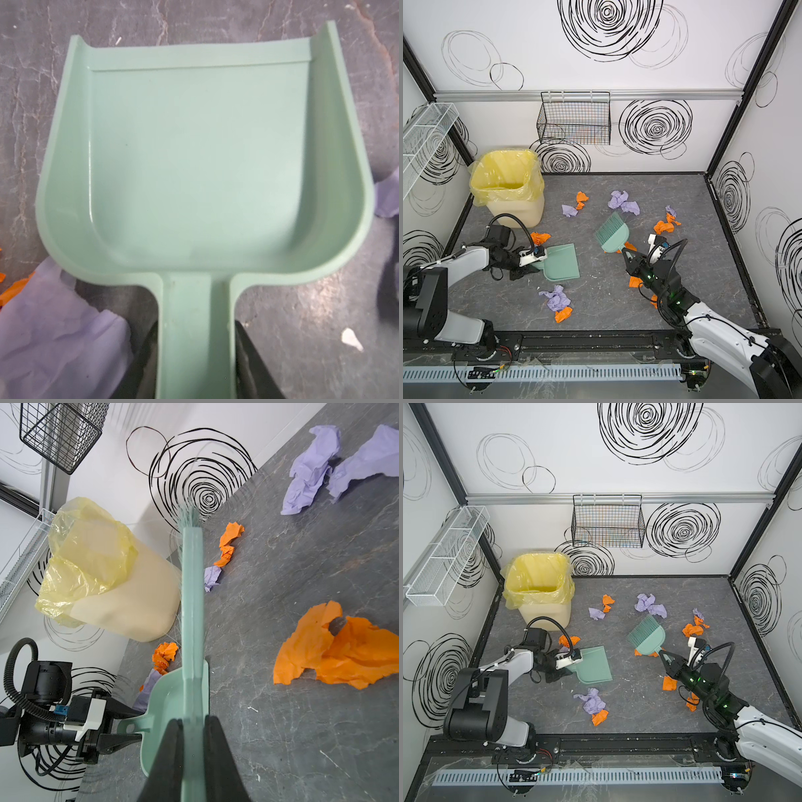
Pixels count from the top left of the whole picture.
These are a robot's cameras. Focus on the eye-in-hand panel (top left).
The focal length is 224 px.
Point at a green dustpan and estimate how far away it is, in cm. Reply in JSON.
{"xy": [199, 155], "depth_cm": 12.2}
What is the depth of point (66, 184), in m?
0.109
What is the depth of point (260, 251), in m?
0.112
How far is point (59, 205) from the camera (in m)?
0.103
